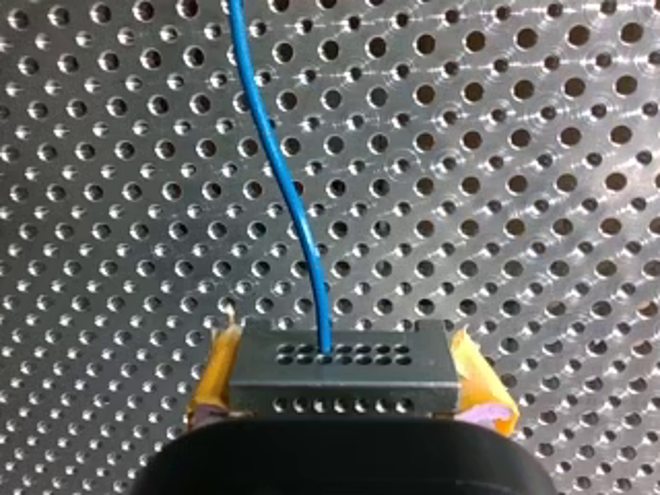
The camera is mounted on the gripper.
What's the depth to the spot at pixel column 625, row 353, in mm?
293 mm

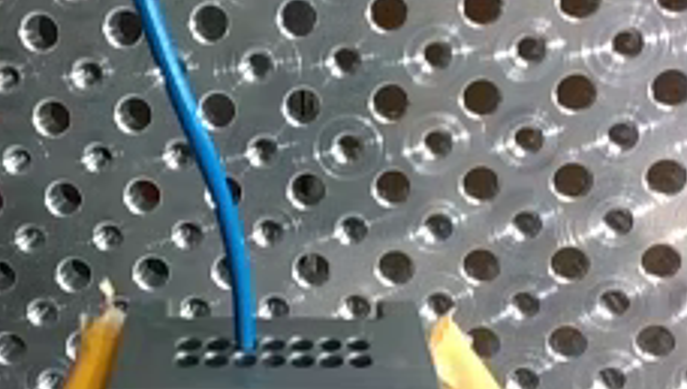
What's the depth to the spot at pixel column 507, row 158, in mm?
212 mm

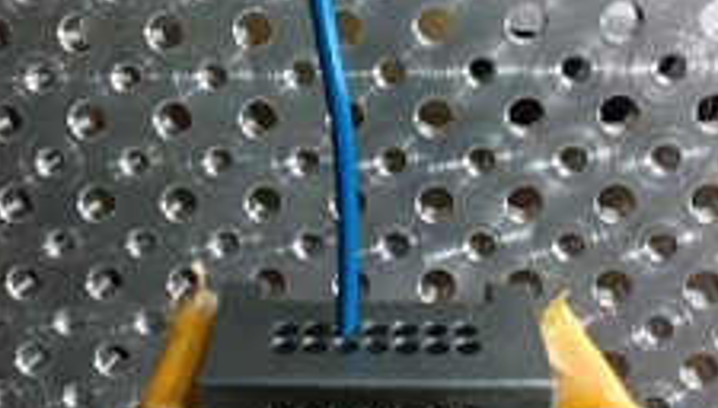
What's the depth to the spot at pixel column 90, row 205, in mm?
230 mm

